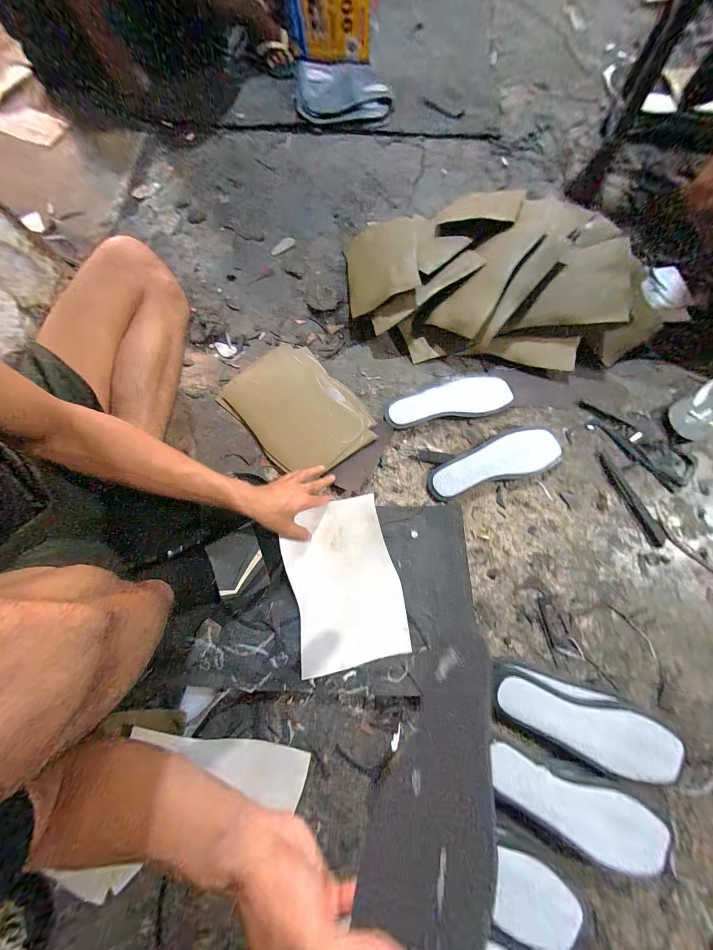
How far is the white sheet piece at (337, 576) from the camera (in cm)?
51.2
